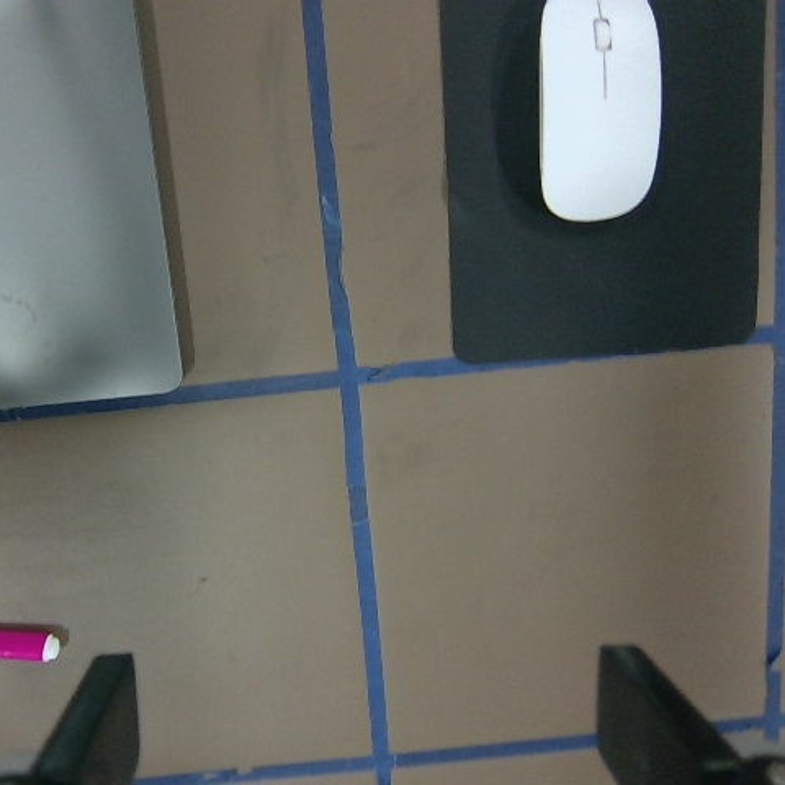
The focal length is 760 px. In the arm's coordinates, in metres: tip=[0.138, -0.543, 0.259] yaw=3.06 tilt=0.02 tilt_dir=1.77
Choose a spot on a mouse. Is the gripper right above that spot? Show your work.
Mouse: pixel (599, 44)
Going straight down, the gripper lands at: (326, 435)
Error right in the picture: about 0.134 m
Error up in the picture: about 0.194 m
Picture right, in the arm's axes = (cos(yaw), sin(yaw)) = (cos(3.06), sin(3.06)) = (-0.997, 0.082)
Picture up, in the arm's axes = (-sin(yaw), cos(yaw)) = (-0.082, -0.997)
Move = error right * picture right + error up * picture up = 0.134 * (-0.997, 0.082) + 0.194 * (-0.082, -0.997) = (-0.150, -0.182) m
New position = tip + move = (0.138, -0.543) + (-0.150, -0.182) = (-0.012, -0.725) m
Distance to move = sqrt((-0.150)^2 + (-0.182)^2) = 0.236 m
Lined up (within 0.02 m)? 0.236 >= 0.02, so no
